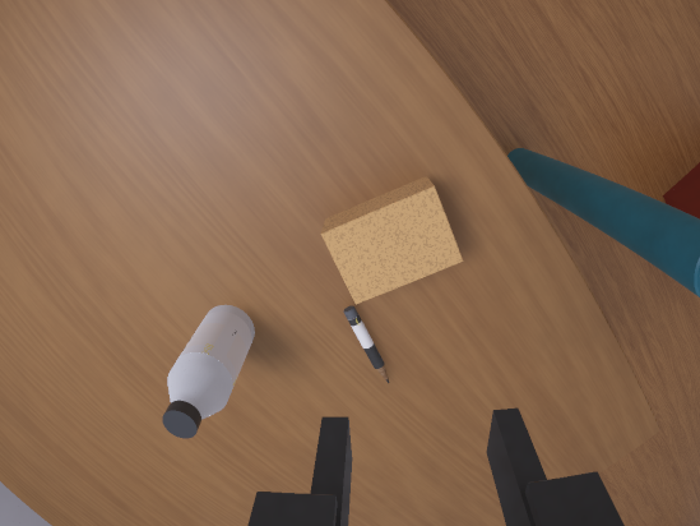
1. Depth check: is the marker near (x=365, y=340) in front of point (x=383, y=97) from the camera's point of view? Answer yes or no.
no
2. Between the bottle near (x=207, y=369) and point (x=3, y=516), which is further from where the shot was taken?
point (x=3, y=516)
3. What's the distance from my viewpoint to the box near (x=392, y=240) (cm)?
37 centimeters
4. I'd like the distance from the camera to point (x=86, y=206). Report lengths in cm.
42 centimeters
